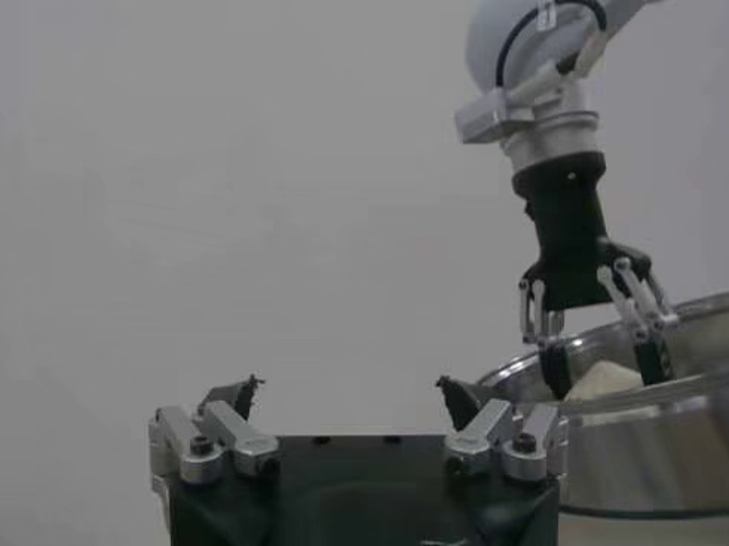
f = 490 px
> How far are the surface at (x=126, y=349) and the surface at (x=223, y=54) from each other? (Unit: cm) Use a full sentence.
Measured in 3D, the distance from the surface at (x=126, y=349) to the surface at (x=223, y=54) is 43.0 centimetres.
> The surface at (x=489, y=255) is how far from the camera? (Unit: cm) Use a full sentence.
From where the picture was taken, the surface at (x=489, y=255) is about 71.3 centimetres away.
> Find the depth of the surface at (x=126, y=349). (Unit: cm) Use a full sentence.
The z-distance from the camera to the surface at (x=126, y=349) is 63.3 centimetres.
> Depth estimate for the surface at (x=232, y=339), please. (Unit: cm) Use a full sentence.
The camera sees the surface at (x=232, y=339) at a depth of 65.5 centimetres.
